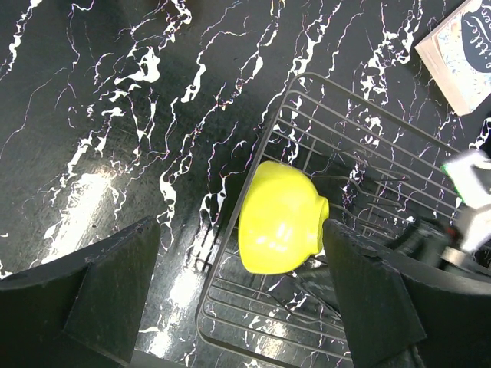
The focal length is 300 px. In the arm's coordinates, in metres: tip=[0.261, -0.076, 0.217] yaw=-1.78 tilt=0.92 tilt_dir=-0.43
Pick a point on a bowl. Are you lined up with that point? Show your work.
Bowl: pixel (280, 225)
Going straight down, the gripper lands at: (195, 206)
Error right in the image ≈ 0.055 m
Error up in the image ≈ -0.011 m
Image right, in the arm's axes = (cos(yaw), sin(yaw)) = (cos(-1.78), sin(-1.78)) = (-0.208, -0.978)
Image up, in the arm's axes = (-sin(yaw), cos(yaw)) = (0.978, -0.208)
Move = error right × image right + error up × image up = 0.055 × (-0.208, -0.978) + (-0.011) × (0.978, -0.208) = (-0.022, -0.052) m
New position = tip + move = (0.261, -0.076) + (-0.022, -0.052) = (0.239, -0.128) m
Length of the move = √((-0.022)² + (-0.052)²) = 0.056 m
Lined up (within 0.02 m)? 0.056 ≥ 0.02, so no
